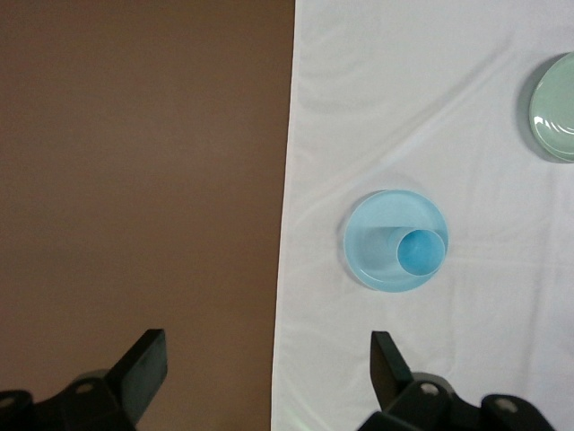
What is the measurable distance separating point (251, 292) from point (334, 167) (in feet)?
0.90

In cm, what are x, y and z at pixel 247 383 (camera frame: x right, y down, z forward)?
(-8.2, 31.7, 66.7)

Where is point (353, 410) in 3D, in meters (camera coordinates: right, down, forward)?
(0.125, 0.372, 0.672)

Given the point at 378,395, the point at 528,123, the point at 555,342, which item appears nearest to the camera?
the point at 378,395

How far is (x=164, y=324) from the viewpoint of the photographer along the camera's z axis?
25.73 inches

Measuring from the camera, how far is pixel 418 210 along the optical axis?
62.1 cm

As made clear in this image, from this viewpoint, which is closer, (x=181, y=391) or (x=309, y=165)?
(x=309, y=165)

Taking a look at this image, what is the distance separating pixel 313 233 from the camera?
24.78 inches

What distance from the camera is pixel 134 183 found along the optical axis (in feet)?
2.04

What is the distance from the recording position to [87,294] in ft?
2.12

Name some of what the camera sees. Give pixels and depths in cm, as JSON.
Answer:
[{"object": "cup", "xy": [421, 252], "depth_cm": 57.6}, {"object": "plate", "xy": [372, 241], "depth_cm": 62.7}]

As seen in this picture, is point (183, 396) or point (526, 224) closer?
point (526, 224)

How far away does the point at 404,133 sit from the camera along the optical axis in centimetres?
60.8

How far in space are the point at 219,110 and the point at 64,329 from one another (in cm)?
50.4

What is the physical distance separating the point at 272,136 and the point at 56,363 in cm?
59.7

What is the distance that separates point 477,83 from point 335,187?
303mm

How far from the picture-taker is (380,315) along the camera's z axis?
25.53 inches

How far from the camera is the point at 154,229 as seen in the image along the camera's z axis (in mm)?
631
